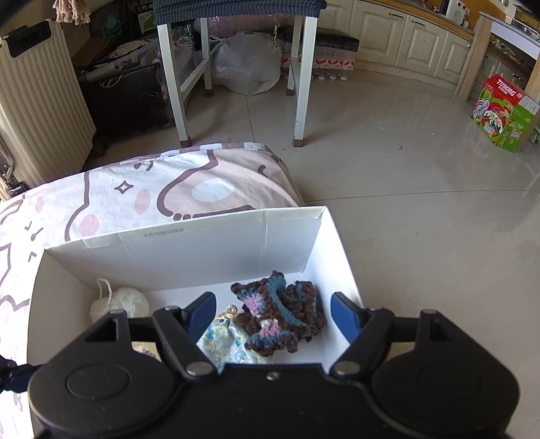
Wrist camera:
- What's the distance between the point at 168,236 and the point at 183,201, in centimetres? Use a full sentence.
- Taking depth into account, the point at 168,236 and the point at 183,201 are 17.2 cm apart.
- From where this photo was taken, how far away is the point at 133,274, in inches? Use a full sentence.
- The camera is separated from the point at 133,274 by 8.8 in.
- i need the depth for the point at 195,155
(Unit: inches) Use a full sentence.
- From the viewpoint of this photo, the point at 195,155 is 15.3 in away.
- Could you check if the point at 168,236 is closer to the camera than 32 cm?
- Yes
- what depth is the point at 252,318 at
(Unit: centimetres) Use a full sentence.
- The z-distance from the camera to the point at 252,318 is 21.5 cm.
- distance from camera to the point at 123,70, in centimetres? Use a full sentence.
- The depth of the point at 123,70 is 54.9 cm.
